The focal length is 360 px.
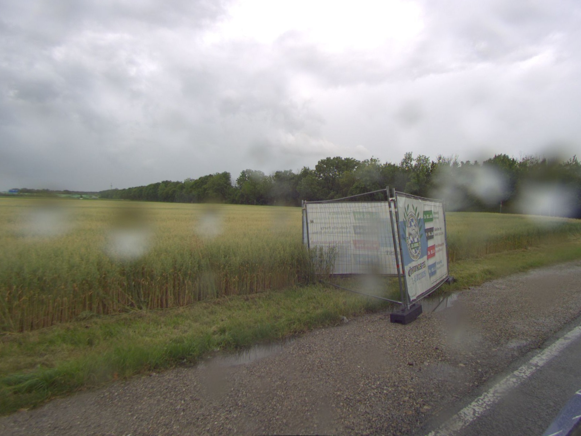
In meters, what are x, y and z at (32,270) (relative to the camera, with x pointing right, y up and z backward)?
(-3.82, -0.75, -5.43)

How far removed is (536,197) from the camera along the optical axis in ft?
212

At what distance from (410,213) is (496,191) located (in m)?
72.2

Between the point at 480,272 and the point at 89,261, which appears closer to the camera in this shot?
the point at 89,261

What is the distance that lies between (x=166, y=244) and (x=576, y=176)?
75.8 metres

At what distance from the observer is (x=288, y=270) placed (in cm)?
806

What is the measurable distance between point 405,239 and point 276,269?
3.04m

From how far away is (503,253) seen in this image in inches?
567

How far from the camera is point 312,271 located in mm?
8281

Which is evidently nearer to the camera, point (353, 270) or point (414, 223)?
point (414, 223)

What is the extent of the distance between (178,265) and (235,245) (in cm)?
159

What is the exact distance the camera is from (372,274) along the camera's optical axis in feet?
31.4

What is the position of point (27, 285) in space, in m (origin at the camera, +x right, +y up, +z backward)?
(-3.78, -0.93, -5.27)

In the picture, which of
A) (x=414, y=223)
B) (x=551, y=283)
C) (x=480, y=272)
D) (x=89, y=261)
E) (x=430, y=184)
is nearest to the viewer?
(x=89, y=261)

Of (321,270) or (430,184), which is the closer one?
(321,270)

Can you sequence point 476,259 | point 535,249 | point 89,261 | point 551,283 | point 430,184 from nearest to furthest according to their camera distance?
point 89,261
point 551,283
point 476,259
point 535,249
point 430,184

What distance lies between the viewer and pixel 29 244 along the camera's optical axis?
6.47 meters

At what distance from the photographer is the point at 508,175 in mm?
66656

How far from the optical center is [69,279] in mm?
5442

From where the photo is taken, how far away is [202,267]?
22.5 ft

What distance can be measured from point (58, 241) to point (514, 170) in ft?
253

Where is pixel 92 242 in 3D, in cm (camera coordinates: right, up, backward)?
(-390, -47, -718)

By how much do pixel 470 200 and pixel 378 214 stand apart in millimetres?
76303
